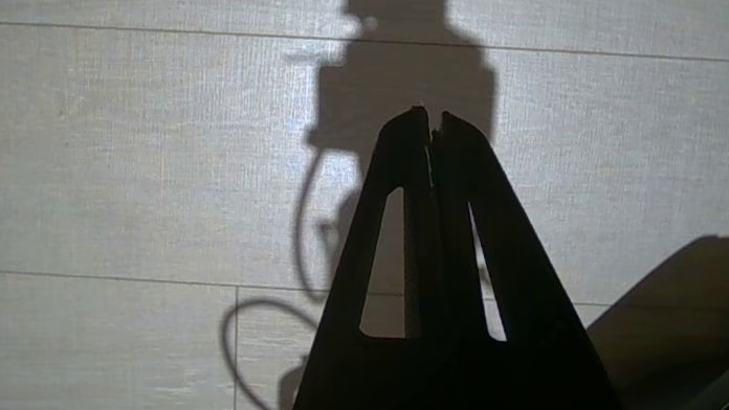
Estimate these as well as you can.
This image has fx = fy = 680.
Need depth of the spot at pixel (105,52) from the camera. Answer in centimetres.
approximately 51.6 cm
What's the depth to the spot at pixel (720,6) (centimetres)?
approximately 49.7 cm
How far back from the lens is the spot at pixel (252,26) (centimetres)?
approximately 50.9 cm
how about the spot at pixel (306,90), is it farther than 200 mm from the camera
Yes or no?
yes
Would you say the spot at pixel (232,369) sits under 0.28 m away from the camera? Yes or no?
no
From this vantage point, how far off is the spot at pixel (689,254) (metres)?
approximately 0.537 m
